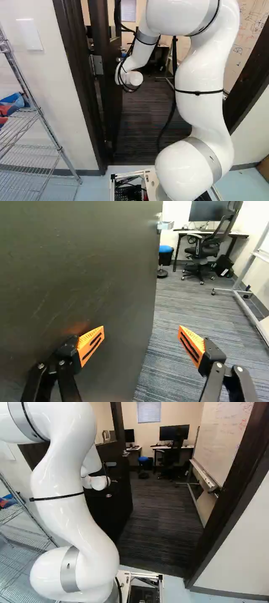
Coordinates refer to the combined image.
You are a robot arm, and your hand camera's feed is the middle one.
From the viewpoint of this photo, the surface at (72, 383) is 0.08 m away.
The range from the camera to the surface at (210, 287) is 1.84 m.
The distance between the camera and the carpet seen at (172, 309) comes out to 1.45 m.
The distance from the camera to the surface at (169, 319) is 1.31 m.
The surface at (245, 342) is at a depth of 1.01 m.
Depth comparison of the surface at (176, 298) and the surface at (218, 321): the farther is the surface at (176, 298).
The distance separating the surface at (169, 319) and the carpet seen at (172, 309) is roughly 0.20 m.
